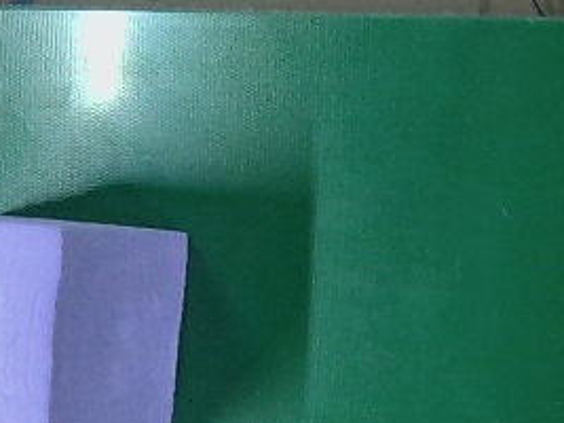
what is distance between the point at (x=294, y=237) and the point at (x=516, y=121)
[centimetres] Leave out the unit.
6.3
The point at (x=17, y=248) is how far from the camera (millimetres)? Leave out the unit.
214
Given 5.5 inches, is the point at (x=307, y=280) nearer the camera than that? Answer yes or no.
no
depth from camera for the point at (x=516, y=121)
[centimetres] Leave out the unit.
23.2
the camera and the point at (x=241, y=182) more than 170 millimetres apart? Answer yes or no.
yes
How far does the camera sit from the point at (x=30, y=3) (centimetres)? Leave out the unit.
36.0
